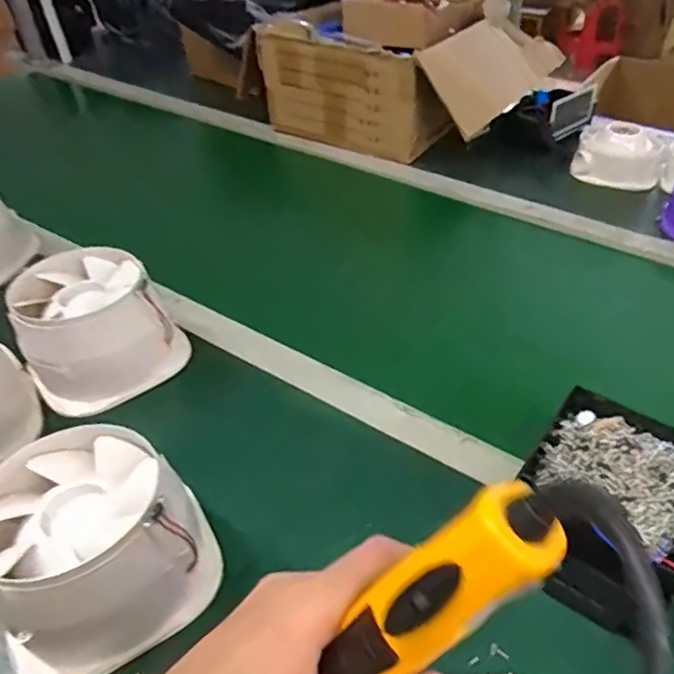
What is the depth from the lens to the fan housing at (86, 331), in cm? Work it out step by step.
Edges: (56, 253), (129, 400)
Actual size parallel to the image plane ≈ 16.1 cm
Apparent size = √((129 - 56)² + (400 - 253)²) = 164 px
Focal length ≈ 580 px
Distance = focal length × actual size / apparent size = 580 × 16.1 / 164 = 56.9 cm
